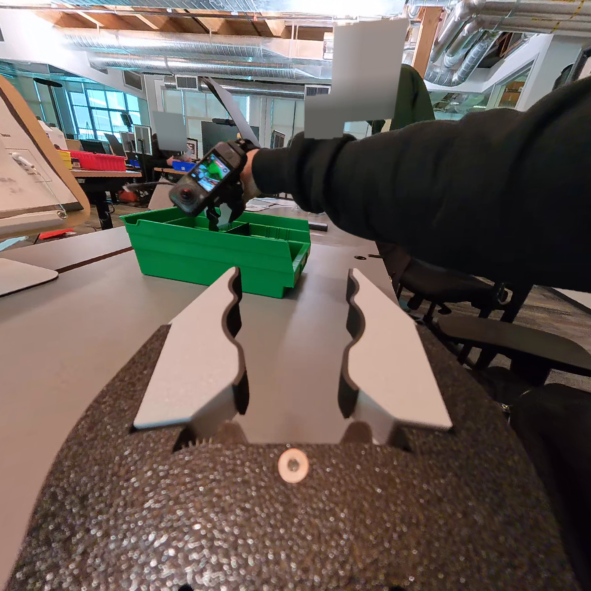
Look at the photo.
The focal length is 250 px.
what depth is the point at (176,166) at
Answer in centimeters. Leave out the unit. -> 316.4
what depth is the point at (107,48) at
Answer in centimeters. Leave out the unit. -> 500.0
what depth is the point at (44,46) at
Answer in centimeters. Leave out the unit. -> 488.5
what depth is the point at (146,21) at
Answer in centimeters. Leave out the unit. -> 459.5
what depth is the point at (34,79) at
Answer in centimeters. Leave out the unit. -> 450.6
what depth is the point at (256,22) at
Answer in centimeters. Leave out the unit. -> 449.6
